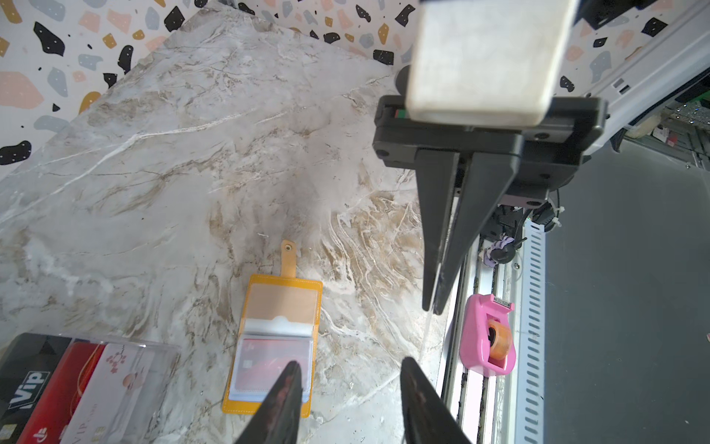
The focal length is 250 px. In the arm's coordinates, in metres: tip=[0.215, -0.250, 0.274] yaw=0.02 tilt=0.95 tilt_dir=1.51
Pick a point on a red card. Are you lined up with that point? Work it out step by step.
Red card: at (269, 361)
Where the gripper would land if it went straight down: (325, 375)
Error right in the image ≈ -0.073 m
Error up in the image ≈ 0.014 m
Image right, in the arm's axes = (cos(yaw), sin(yaw)) = (cos(0.02), sin(0.02)) = (1.000, 0.020)
Image up, in the arm's axes = (-sin(yaw), cos(yaw)) = (-0.020, 1.000)
Move = error right × image right + error up × image up = -0.073 × (1.000, 0.020) + 0.014 × (-0.020, 1.000) = (-0.073, 0.013) m
Target = tip + move = (0.215, -0.250) + (-0.073, 0.013) = (0.142, -0.237) m
Length of the move = √((-0.073)² + 0.013²) = 0.074 m
Lined up (within 0.02 m)? 0.074 ≥ 0.02, so no
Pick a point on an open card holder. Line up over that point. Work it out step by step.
Open card holder: at (283, 304)
Where the gripper would land if it went straight down: (325, 375)
Error right in the image ≈ -0.062 m
Error up in the image ≈ 0.082 m
Image right, in the arm's axes = (cos(yaw), sin(yaw)) = (cos(0.02), sin(0.02)) = (1.000, 0.020)
Image up, in the arm's axes = (-sin(yaw), cos(yaw)) = (-0.020, 1.000)
Move = error right × image right + error up × image up = -0.062 × (1.000, 0.020) + 0.082 × (-0.020, 1.000) = (-0.064, 0.081) m
Target = tip + move = (0.215, -0.250) + (-0.064, 0.081) = (0.151, -0.169) m
Length of the move = √((-0.064)² + 0.081²) = 0.103 m
Already lined up (within 0.02 m)? 0.103 ≥ 0.02, so no
